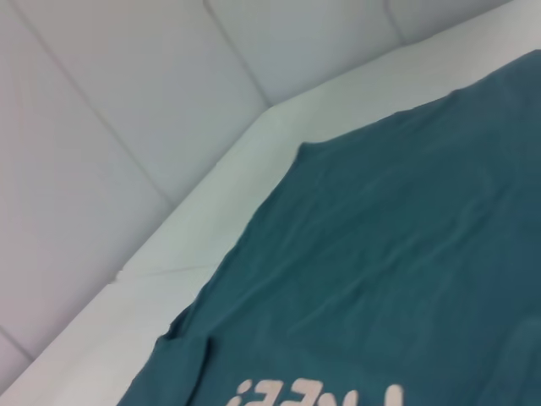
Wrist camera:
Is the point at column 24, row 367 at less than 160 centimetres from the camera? Yes
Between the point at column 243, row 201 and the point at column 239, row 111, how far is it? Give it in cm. 44.4
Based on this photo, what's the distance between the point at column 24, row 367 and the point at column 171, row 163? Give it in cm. 47.0
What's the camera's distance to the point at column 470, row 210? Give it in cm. 45.6
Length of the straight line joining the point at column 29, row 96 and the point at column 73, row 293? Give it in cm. 36.0
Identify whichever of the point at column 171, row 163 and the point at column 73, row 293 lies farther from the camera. point at column 171, row 163
